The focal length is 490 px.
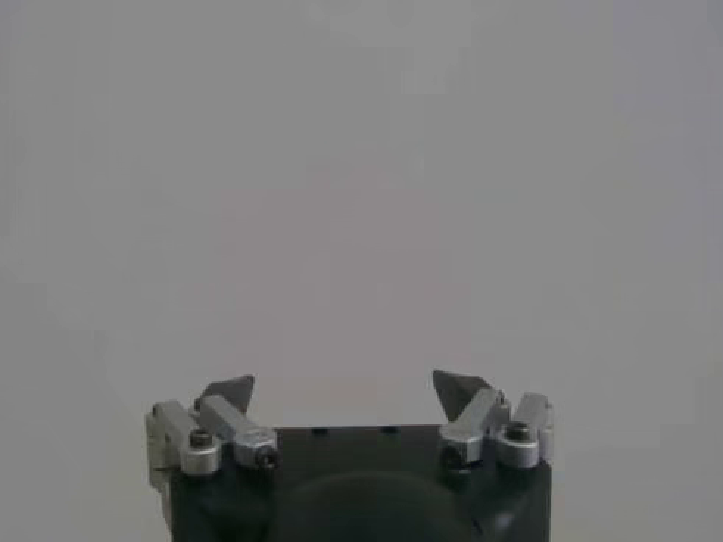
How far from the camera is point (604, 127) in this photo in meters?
0.39

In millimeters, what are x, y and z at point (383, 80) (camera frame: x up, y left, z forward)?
(162, -18, 416)

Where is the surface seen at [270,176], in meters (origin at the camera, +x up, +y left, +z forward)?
(0.085, 0.083, 0.433)

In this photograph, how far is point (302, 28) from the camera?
1.487 ft

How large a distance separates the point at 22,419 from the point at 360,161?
421 millimetres

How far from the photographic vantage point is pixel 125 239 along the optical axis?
0.47 m

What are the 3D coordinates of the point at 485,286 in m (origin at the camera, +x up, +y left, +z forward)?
(-0.012, -0.097, 0.391)

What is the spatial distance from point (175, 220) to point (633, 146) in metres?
0.40

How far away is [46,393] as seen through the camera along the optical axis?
0.46 metres

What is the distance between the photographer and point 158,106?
0.47 metres

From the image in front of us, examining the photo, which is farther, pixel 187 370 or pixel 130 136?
pixel 130 136

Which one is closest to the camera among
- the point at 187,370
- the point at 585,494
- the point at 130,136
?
the point at 585,494

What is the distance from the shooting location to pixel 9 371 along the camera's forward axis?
480 millimetres

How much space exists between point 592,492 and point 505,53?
1.143ft

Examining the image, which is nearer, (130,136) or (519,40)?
(519,40)

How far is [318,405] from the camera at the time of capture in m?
0.40

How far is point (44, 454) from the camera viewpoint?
0.45 meters

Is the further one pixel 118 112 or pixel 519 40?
pixel 118 112

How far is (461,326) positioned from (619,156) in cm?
17.8

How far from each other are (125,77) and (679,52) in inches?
19.47

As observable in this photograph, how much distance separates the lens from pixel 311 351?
0.40 metres

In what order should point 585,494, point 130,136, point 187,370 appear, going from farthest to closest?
point 130,136 → point 187,370 → point 585,494

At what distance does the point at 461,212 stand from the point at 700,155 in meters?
0.18
